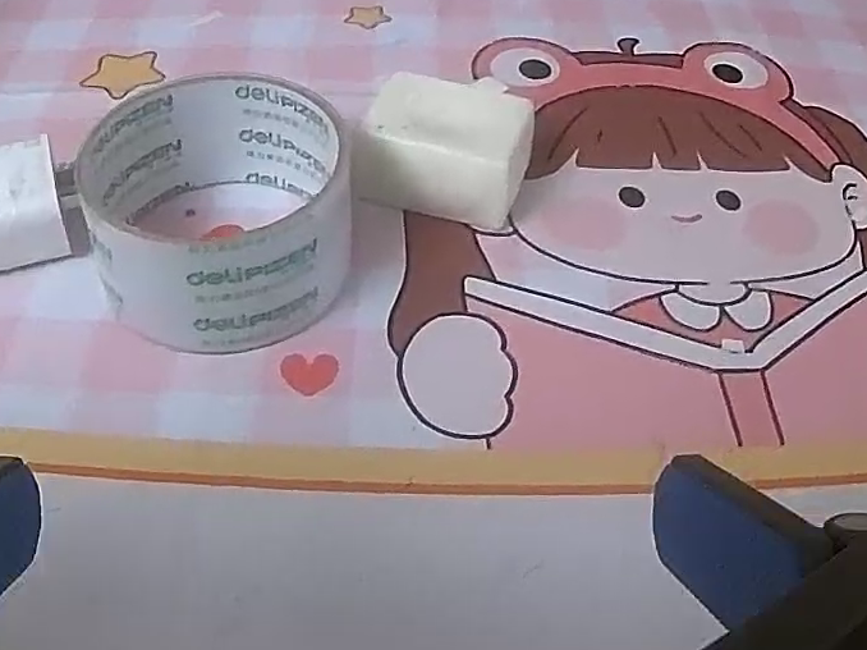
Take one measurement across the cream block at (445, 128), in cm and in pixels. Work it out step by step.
Actual size ≈ 4.8 cm
Opposite edges: (425, 214), (456, 82)
Size in pixels = √((456 - 425)² + (214 - 82)²) = 136 px
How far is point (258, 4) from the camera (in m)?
0.43
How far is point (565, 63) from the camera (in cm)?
39.2
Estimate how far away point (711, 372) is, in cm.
27.2
